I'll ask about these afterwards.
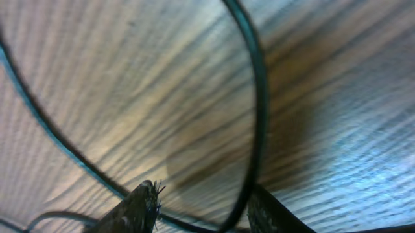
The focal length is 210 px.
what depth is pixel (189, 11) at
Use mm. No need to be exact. ~86 millimeters
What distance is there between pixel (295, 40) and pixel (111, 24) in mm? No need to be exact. ~82 millimeters
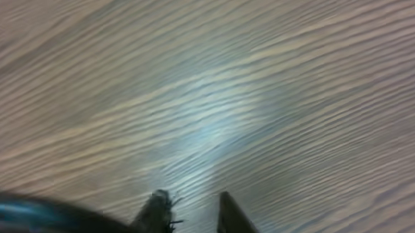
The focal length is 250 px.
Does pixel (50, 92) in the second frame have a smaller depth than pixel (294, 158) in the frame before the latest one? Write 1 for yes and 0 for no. 0
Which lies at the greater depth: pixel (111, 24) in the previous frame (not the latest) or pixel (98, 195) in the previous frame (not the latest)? Pixel (98, 195) in the previous frame (not the latest)
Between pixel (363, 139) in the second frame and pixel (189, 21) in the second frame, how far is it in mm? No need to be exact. ~202 millimeters
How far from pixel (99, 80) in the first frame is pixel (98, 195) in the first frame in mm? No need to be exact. ~81 millimeters
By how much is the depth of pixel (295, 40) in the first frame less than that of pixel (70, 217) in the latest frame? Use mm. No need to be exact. 160 millimeters
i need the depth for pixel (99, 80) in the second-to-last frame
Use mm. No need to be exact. ~111 millimeters
